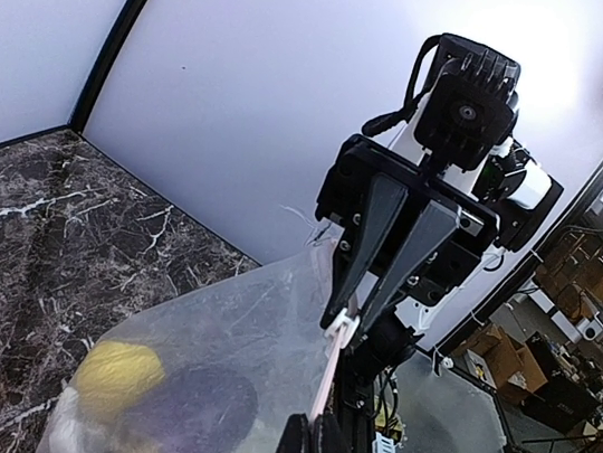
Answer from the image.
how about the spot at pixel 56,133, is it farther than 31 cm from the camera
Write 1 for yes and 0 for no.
1

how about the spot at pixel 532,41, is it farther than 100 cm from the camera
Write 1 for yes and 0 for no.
0

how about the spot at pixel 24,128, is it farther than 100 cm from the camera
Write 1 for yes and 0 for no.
0

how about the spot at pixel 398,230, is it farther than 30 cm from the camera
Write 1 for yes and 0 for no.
0

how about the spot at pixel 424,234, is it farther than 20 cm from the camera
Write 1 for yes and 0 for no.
0

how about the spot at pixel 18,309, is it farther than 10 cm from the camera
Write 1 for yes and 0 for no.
1

